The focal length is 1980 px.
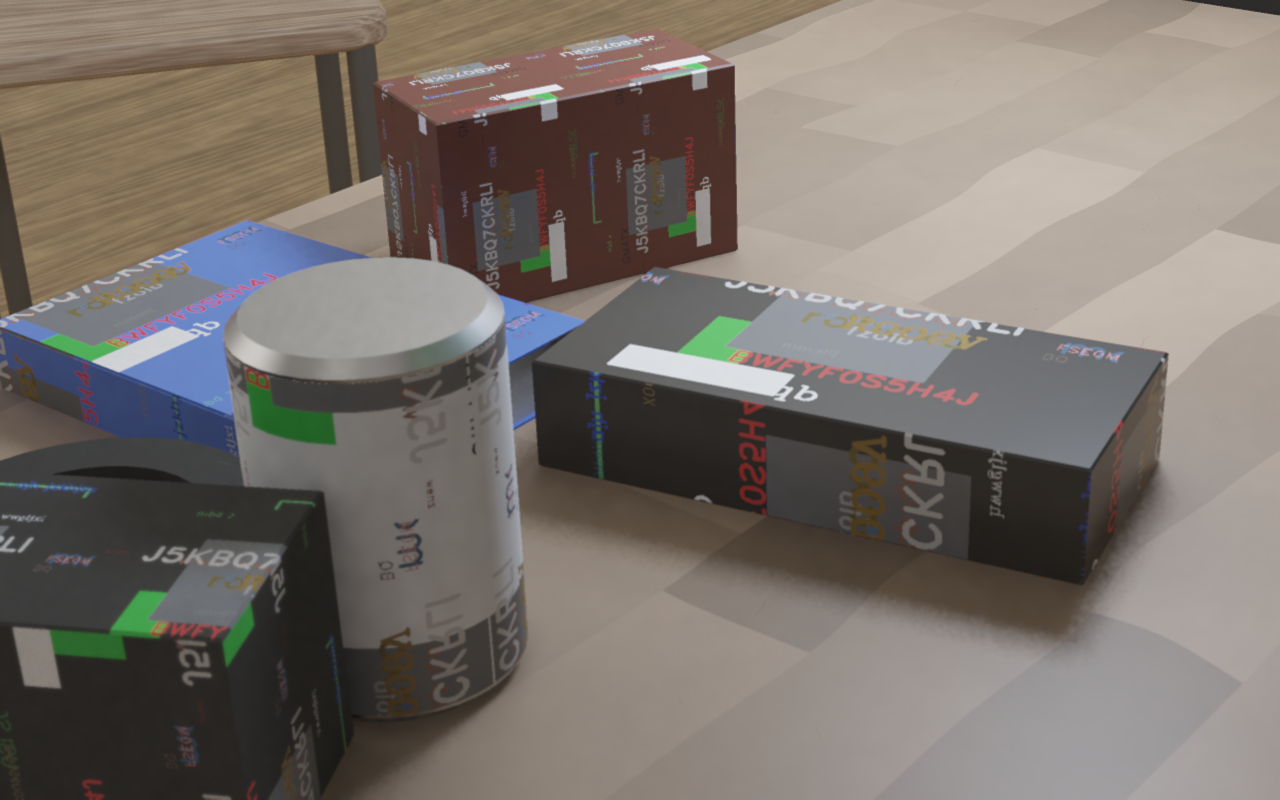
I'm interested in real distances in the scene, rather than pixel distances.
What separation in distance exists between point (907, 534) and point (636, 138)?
0.25 m

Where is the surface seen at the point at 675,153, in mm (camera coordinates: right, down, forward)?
(14, -100, 804)

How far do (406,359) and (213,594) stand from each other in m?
0.08

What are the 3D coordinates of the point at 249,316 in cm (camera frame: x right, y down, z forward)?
(-10.2, -2.2, 51.9)

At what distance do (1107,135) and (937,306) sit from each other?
0.22m

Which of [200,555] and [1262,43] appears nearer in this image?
[200,555]

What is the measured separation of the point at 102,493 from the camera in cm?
50.5

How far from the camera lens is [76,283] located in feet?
8.20

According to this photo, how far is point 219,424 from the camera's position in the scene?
661 millimetres

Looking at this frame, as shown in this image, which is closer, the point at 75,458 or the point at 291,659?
the point at 291,659

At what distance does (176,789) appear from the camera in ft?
1.52

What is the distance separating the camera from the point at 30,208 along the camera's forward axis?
275.0 cm

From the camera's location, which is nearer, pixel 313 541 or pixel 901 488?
pixel 313 541

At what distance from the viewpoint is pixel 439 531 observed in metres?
0.52

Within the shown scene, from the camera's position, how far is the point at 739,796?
508 mm

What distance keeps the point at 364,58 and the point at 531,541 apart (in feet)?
4.28

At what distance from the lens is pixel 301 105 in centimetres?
312.3
